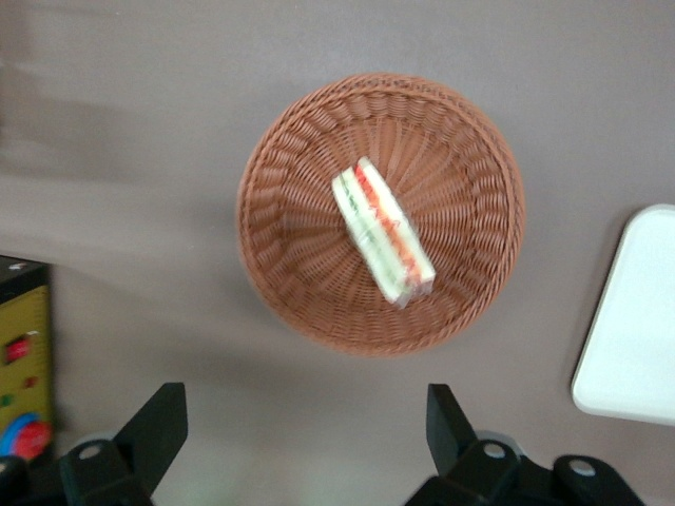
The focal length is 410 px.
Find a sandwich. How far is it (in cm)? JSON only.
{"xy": [384, 230], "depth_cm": 38.0}
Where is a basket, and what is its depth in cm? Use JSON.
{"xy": [286, 264], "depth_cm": 46.9}
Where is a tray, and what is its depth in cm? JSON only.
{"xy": [633, 326], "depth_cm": 49.6}
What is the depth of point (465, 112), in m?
0.382
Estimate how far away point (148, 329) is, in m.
0.520
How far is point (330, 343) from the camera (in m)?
0.454
